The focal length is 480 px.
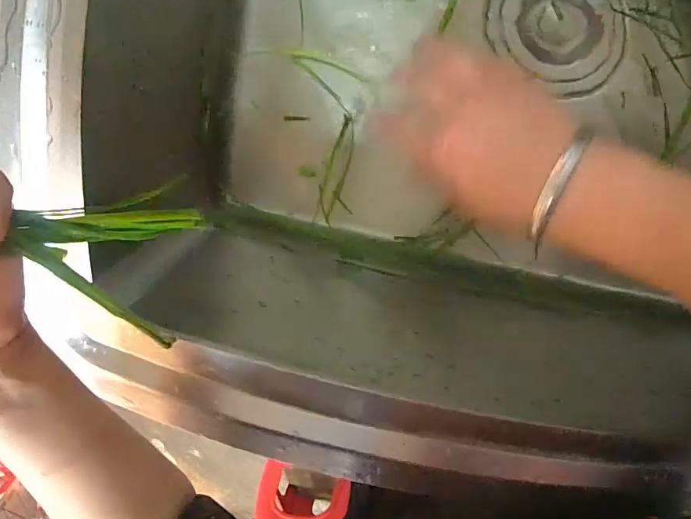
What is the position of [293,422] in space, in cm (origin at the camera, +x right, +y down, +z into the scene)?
(-3.1, 9.1, 26.0)

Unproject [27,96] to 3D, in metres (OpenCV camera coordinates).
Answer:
(-0.185, -0.090, 0.220)

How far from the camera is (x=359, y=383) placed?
24.7cm

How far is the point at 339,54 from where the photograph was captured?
34.6cm

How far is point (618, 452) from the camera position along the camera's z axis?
221 millimetres

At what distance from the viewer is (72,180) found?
0.776ft

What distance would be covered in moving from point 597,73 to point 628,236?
197mm

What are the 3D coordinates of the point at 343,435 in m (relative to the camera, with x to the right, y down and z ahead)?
(-0.003, 0.097, 0.255)

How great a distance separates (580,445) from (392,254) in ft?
0.64

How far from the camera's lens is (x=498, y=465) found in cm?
24.0

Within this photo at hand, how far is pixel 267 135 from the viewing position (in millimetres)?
384

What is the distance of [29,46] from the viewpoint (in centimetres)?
20.8

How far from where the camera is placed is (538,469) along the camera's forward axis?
23.6 centimetres

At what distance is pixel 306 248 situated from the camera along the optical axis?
36.9cm
